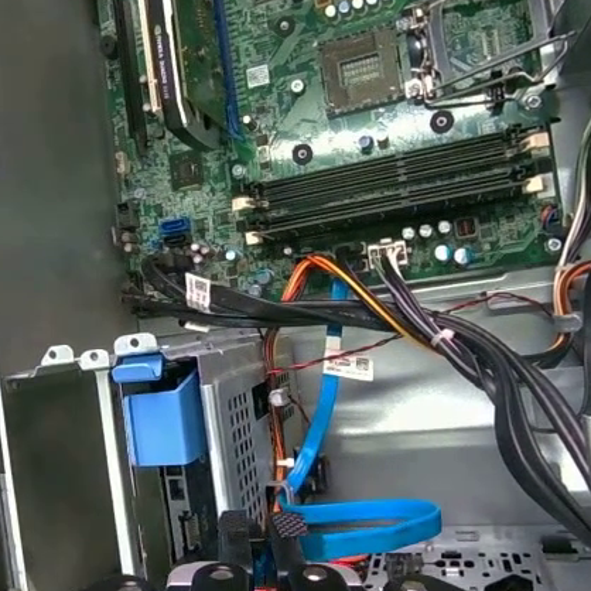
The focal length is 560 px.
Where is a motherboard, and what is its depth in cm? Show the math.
Pixel: (357, 118)
Endpoints: (115, 137), (549, 137)
Apparent size = 549 − 115 = 434 px
Physical size ≈ 24.6 cm
Distance from the camera = focal length × physical size ÷ apparent size = 560 × 24.6 ÷ 434 = 31.7 cm
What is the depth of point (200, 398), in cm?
21.0
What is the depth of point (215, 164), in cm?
33.8
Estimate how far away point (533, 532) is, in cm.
30.0
